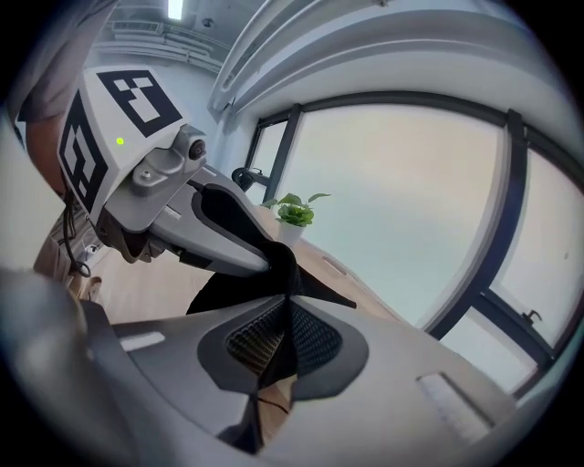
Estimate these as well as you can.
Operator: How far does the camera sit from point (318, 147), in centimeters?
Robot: 102.9
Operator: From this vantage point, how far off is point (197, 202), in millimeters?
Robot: 96
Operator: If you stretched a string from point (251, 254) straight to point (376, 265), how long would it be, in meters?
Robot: 0.817
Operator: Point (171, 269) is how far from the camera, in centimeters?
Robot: 24.2
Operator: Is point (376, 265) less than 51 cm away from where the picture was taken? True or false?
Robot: False.
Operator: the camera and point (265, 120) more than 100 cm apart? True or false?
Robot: True.
